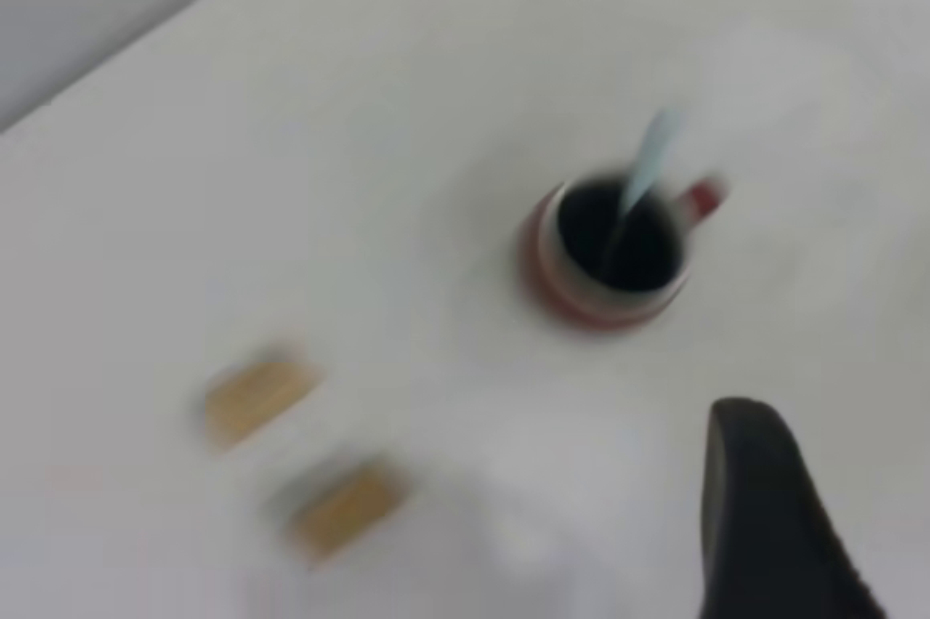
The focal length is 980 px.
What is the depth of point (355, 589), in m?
0.543
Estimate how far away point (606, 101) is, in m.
0.633
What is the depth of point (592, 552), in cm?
56.2
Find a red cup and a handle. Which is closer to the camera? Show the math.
Red cup: pixel (606, 270), depth: about 50.5 cm
Handle: pixel (707, 194), depth: about 60.9 cm
Comparison: 50.5 < 60.9
Closer to the camera: red cup
